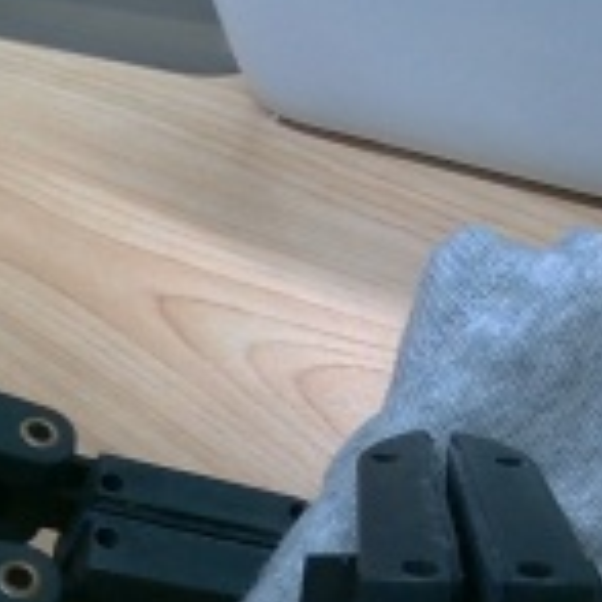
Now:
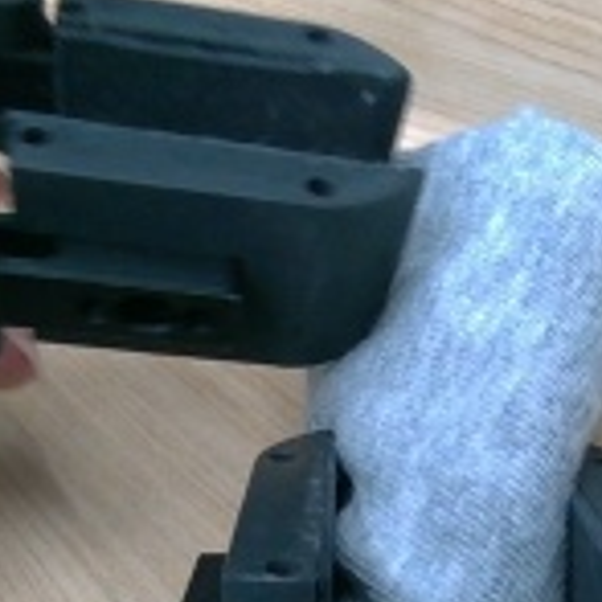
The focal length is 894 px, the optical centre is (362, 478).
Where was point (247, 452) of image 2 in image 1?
hidden
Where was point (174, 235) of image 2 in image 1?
moved
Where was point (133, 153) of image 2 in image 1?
moved
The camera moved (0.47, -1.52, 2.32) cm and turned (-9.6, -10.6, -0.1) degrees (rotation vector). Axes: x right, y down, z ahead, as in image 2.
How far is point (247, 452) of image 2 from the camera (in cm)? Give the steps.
Match in image 1: hidden, so can't triangulate
Depth by eye ≈ 14.7 cm
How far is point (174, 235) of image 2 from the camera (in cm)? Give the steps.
Match in image 1: it moved, so can't triangulate
Depth by eye ≈ 8.5 cm
